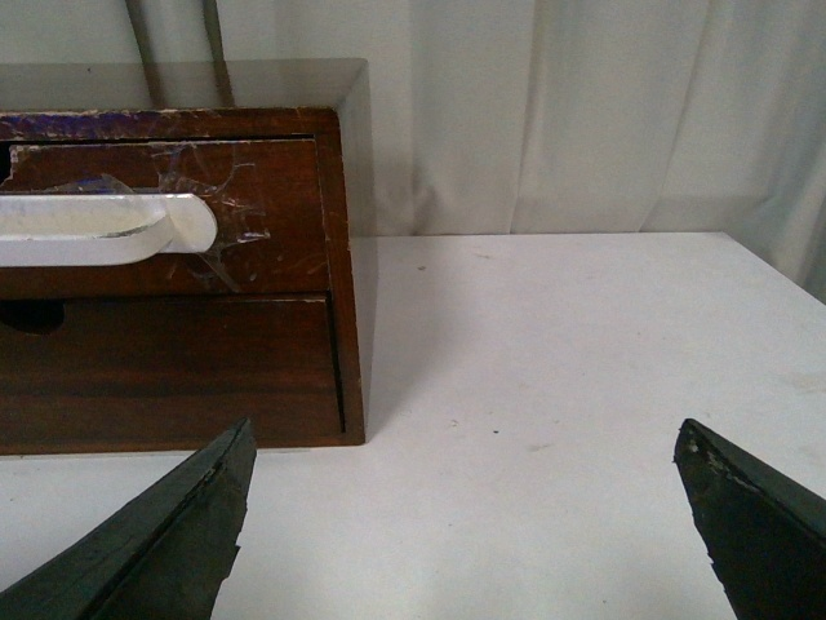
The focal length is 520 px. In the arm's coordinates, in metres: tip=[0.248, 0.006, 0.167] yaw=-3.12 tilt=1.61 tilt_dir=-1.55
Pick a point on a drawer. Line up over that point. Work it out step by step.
Drawer: pixel (278, 194)
Going straight down, the gripper lands: below the image
Offset right in the image ≈ -0.074 m
Offset up in the image ≈ 0.170 m
Image right, in the arm's axes = (cos(yaw), sin(yaw)) = (cos(-3.12), sin(-3.12)) = (-1.000, -0.022)
Image up, in the arm's axes = (-sin(yaw), cos(yaw)) = (0.022, -1.000)
Move = offset right * image right + offset up * image up = -0.074 * (-1.000, -0.022) + 0.170 * (0.022, -1.000) = (0.078, -0.168) m
Goal = tip + move = (0.248, 0.006) + (0.078, -0.168) = (0.326, -0.162) m
Length of the move = sqrt(0.078^2 + (-0.168)^2) = 0.185 m
Lined up to begin with (within 0.02 m)? 0.185 >= 0.02, so no
